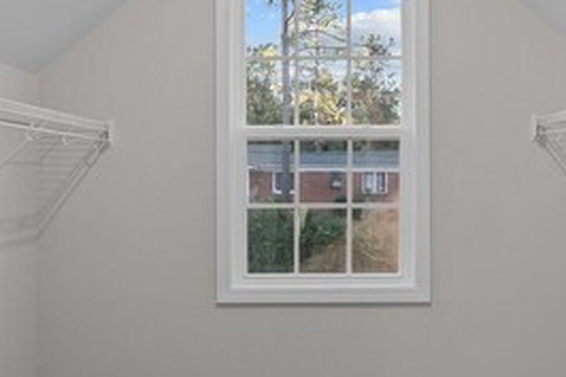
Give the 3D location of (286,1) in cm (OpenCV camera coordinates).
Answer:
(2, -86, 312)

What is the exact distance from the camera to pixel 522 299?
2.92m

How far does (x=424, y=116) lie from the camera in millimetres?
2921

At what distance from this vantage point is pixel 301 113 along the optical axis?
3.14 meters

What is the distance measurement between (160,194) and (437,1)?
148 centimetres

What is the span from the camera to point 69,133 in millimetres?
2685

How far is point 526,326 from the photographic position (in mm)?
2920

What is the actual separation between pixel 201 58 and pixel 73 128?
24.4 inches

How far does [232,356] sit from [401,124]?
1.28m

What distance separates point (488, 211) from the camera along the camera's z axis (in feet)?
9.58

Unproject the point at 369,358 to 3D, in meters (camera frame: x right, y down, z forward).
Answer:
(0.38, 0.75, 2.99)

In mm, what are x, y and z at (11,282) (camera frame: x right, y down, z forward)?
(-1085, 375, 2821)

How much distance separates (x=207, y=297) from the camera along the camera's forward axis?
302 centimetres

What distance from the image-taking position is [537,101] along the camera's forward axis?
290 cm

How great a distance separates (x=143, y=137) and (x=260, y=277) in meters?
0.81

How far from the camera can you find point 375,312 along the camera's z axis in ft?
9.80

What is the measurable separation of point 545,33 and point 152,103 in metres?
1.75

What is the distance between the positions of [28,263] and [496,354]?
205 cm
